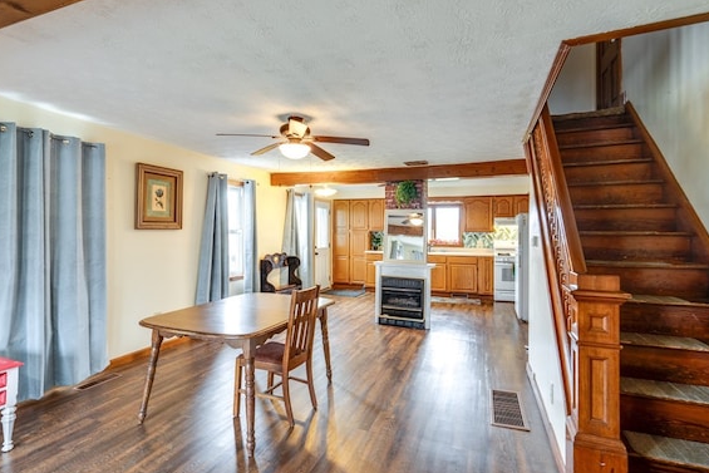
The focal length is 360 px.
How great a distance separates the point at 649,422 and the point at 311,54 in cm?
258

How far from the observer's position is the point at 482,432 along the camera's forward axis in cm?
254

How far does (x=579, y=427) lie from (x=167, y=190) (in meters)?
4.18

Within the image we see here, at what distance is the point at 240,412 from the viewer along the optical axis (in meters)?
2.75

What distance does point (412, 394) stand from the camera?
10.2ft

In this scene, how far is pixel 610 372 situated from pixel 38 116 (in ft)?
13.7

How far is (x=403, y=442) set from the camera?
2412 millimetres

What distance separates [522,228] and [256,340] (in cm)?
484

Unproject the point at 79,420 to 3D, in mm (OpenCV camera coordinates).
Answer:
(-1945, 1302, 2563)

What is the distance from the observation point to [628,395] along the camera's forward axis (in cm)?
191

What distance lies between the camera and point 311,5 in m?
1.51

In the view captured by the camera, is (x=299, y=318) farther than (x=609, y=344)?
Yes

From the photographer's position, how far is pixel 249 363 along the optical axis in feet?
7.53

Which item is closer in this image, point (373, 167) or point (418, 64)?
point (418, 64)

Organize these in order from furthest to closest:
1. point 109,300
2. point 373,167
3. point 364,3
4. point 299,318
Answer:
1. point 373,167
2. point 109,300
3. point 299,318
4. point 364,3

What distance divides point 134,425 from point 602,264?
3394 millimetres

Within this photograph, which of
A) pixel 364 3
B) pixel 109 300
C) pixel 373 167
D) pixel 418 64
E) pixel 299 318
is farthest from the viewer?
pixel 373 167

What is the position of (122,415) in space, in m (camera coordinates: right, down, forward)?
(-1.69, 1.30, 2.65)

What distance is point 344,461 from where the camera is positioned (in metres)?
2.20

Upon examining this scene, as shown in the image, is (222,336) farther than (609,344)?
Yes

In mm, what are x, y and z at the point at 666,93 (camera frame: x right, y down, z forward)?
(2452, -1127, 2899)

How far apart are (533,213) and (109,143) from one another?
4020 mm

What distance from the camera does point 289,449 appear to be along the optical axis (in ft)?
7.53
